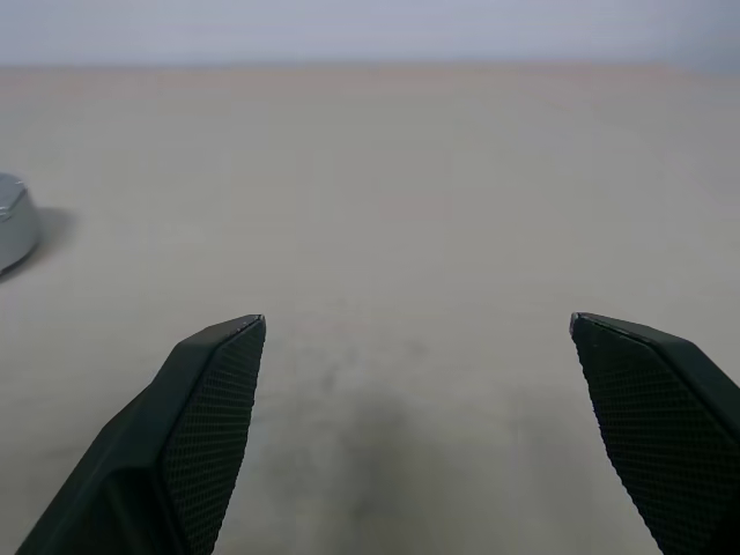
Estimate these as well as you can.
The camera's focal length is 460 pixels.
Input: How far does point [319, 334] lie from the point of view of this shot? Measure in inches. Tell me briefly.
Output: Point [319, 334] sits about 6.9 in away.
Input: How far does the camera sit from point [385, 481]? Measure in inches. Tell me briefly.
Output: Around 5.1 in.
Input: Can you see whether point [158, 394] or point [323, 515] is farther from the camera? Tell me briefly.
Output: Point [323, 515] sits farther back.
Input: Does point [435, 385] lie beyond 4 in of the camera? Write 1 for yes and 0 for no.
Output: 1
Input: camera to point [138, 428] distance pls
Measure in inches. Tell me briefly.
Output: It's roughly 2.4 in from the lens.
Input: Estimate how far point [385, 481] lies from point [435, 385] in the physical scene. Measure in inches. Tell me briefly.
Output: 1.5 in
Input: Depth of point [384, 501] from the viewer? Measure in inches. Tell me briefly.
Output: Depth: 4.9 in.
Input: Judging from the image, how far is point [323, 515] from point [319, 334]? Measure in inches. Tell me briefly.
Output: Straight line: 2.7 in.
